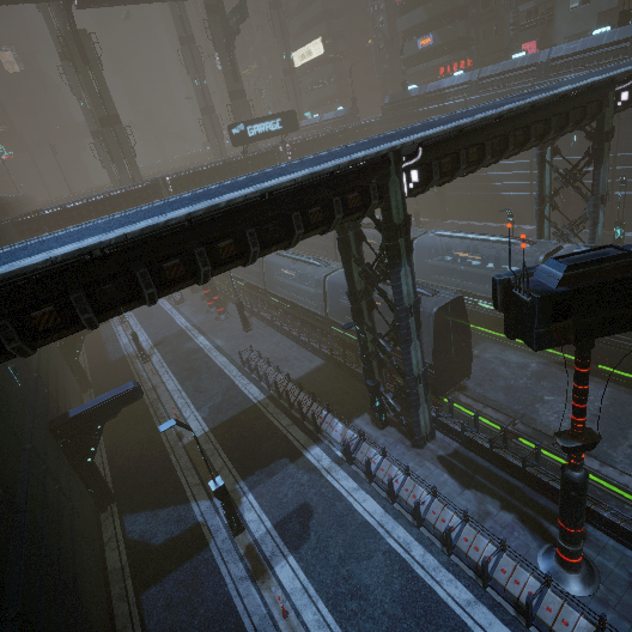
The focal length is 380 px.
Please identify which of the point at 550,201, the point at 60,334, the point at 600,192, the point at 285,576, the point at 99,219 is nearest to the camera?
the point at 60,334

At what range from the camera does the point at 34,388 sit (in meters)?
15.5

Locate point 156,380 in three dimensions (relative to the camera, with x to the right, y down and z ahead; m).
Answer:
(-11.03, 4.33, 25.80)

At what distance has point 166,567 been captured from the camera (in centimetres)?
1403

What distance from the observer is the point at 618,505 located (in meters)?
14.2

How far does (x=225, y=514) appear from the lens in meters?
14.1

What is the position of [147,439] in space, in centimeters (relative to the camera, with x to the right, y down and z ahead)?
(-915, 665, 2048)

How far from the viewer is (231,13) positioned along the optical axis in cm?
3989

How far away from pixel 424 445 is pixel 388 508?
3.23 m

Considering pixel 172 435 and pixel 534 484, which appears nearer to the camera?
pixel 534 484

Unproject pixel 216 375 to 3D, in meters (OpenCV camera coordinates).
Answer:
(-6.60, 3.81, 24.84)

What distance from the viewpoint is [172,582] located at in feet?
44.4

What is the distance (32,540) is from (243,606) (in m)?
6.72

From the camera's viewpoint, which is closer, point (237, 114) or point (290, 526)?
point (290, 526)

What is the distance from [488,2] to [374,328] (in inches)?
1830

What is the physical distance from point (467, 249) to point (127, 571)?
2344 centimetres

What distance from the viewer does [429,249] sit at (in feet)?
86.4

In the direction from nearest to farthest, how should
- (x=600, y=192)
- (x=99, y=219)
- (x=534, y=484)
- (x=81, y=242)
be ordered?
1. (x=81, y=242)
2. (x=99, y=219)
3. (x=534, y=484)
4. (x=600, y=192)

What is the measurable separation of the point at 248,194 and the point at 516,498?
13.5 m

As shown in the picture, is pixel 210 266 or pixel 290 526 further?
pixel 290 526

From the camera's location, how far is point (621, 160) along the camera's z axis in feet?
95.8

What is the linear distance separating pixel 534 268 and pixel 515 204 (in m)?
33.6

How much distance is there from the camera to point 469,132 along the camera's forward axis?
1232cm
